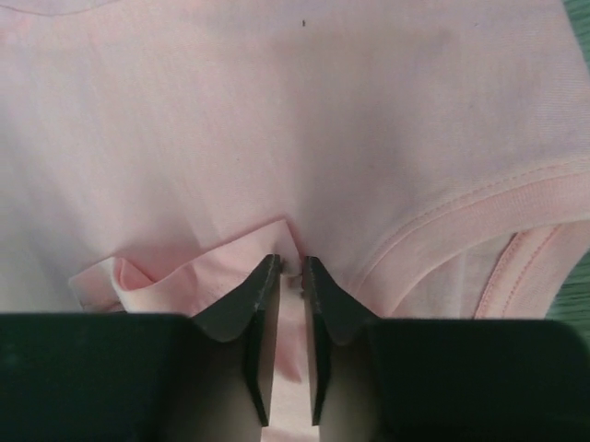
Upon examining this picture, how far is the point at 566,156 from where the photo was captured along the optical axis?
11.3cm

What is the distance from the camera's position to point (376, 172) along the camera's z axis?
133mm

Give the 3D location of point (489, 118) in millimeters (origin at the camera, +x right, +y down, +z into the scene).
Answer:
(63, -33, 116)

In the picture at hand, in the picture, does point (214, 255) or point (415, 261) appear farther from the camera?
point (214, 255)

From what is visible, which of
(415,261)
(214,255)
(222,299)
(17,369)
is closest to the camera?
(17,369)

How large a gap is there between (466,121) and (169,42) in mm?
115

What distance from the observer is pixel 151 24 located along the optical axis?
14.0 cm

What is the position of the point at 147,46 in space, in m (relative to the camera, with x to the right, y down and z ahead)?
(-0.060, -0.070, 0.144)

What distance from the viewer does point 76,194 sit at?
0.594 ft

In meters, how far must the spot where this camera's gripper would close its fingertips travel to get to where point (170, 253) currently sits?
0.06

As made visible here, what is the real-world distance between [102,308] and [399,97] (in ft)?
0.60

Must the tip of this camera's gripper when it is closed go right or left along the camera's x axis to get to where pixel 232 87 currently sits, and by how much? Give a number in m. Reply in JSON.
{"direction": "left", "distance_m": 0.022}

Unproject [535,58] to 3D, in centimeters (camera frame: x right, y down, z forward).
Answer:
(7.2, -4.9, 10.8)

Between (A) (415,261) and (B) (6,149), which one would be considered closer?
(A) (415,261)

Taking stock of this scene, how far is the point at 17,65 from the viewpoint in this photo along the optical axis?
0.17 meters

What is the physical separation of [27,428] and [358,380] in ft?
0.10

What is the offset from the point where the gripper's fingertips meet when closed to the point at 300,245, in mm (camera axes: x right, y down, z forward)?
(4, -7, 3)

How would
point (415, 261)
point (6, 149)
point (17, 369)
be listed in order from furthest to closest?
point (6, 149) → point (415, 261) → point (17, 369)

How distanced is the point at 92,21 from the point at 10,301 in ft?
0.61

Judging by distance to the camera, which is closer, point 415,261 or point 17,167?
point 415,261

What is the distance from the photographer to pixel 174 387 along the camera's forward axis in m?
0.04

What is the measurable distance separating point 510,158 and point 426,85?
37mm

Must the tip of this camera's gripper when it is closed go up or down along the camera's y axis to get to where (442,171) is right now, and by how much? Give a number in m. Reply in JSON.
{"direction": "up", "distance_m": 0.035}

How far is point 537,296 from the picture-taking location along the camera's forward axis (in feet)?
0.43

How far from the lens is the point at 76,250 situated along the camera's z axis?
0.19 m

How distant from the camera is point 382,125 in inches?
5.00

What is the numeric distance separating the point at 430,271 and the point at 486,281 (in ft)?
0.07
